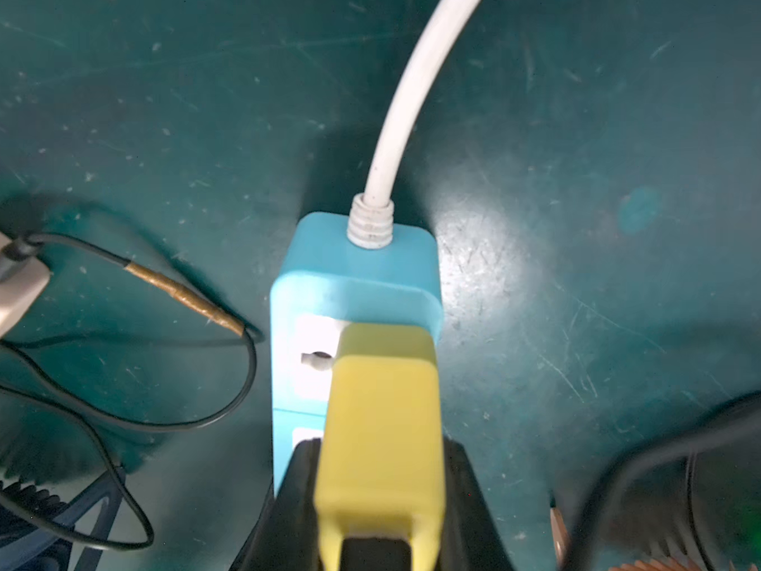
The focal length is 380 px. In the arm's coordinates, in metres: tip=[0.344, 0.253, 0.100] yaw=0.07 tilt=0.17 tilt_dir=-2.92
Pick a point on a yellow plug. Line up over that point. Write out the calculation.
Yellow plug: at (379, 434)
Where the gripper would land: (364, 469)
Offset right in the image ≈ 0.003 m
Offset up in the image ≈ 0.018 m
Image right, in the arm's axes = (cos(yaw), sin(yaw)) = (cos(0.07), sin(0.07)) = (0.998, 0.070)
Image up, in the arm's axes = (-sin(yaw), cos(yaw)) = (-0.070, 0.998)
Move = offset right × image right + offset up × image up = 0.003 × (0.998, 0.070) + 0.018 × (-0.070, 0.998) = (0.002, 0.018) m
Target = tip + move = (0.344, 0.253) + (0.002, 0.018) = (0.346, 0.271) m
Length of the move = √(0.002² + 0.018²) = 0.018 m
Already lined up (within 0.02 m)? 0.018 < 0.02, so yes
